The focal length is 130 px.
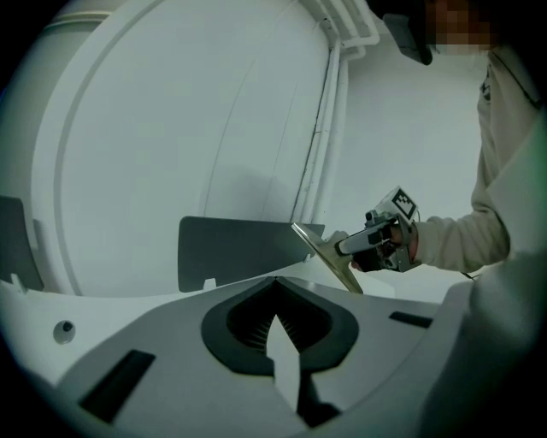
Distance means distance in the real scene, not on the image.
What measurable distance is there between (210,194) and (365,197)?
869 millimetres

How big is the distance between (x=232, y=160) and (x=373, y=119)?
1.014 metres

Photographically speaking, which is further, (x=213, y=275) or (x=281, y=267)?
(x=281, y=267)

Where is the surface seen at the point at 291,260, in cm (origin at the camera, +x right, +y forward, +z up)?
(9.8, 67.5, -23.1)

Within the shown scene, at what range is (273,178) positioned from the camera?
63.6 centimetres

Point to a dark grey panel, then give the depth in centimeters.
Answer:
[239, 252], 43.6 centimeters

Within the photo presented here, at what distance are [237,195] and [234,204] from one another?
38 millimetres

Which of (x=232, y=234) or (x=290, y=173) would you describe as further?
(x=290, y=173)

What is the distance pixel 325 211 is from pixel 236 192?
59.8 cm

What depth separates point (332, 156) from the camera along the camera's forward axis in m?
0.769

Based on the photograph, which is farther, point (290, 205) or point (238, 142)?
point (290, 205)

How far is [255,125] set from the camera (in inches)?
19.45

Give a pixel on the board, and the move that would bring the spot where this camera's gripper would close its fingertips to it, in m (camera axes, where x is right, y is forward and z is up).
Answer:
(329, 256), offset (0.091, 0.105, -0.015)

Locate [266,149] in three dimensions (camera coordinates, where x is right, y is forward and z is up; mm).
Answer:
(-35, 564, 322)

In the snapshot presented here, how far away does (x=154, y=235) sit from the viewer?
333 millimetres

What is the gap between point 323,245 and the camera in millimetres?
223

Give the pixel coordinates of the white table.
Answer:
[170, 128]

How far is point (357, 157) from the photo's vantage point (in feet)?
2.427

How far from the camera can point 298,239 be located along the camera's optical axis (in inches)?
25.65

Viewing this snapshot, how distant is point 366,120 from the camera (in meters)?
0.680
